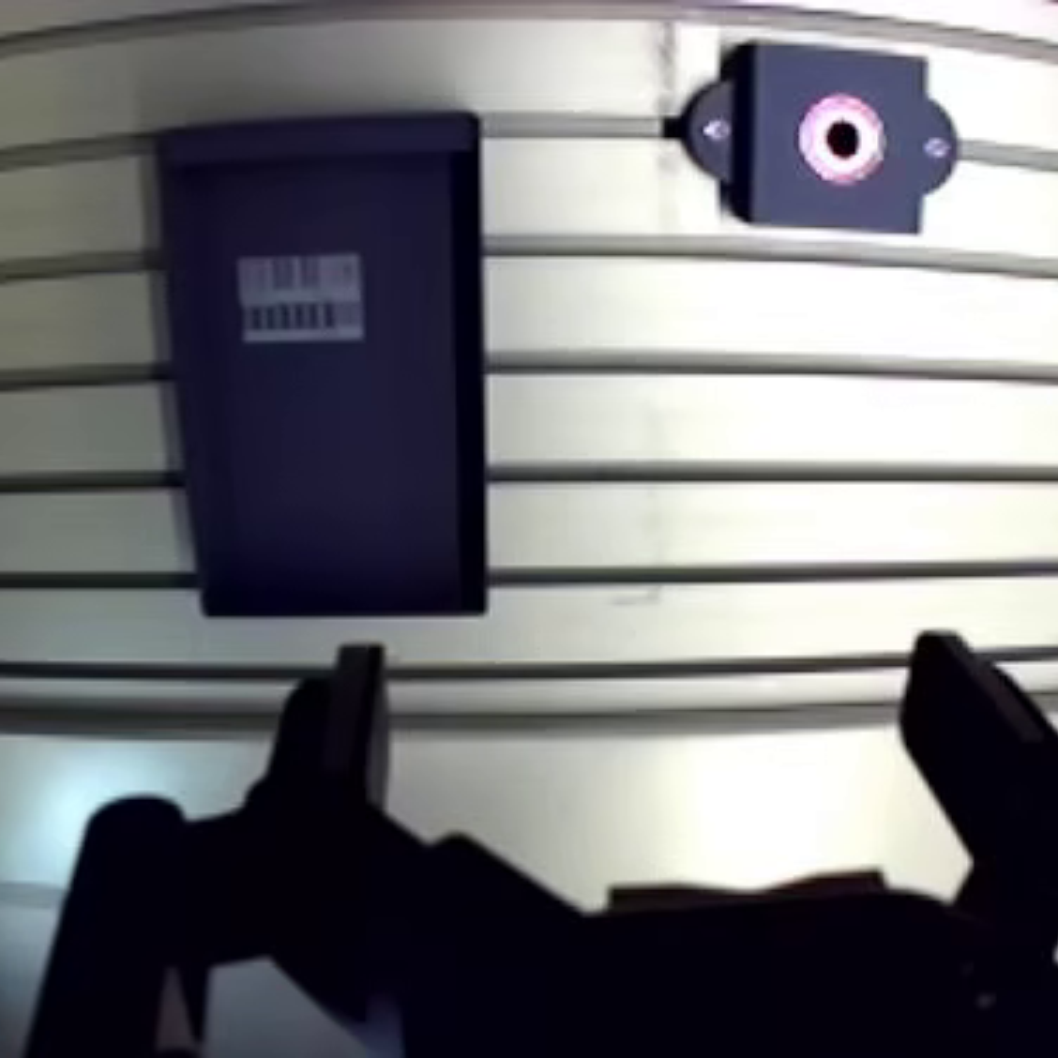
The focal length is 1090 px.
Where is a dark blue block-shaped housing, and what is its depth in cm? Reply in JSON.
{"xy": [319, 212], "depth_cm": 41.9}
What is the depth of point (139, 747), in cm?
51.4
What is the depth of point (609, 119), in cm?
41.4
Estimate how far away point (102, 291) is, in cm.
43.8
